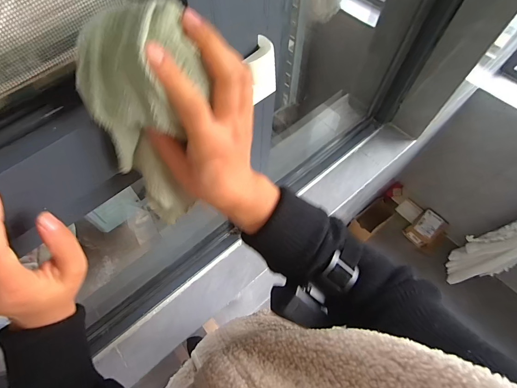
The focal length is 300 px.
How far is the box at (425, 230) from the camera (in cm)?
139.0
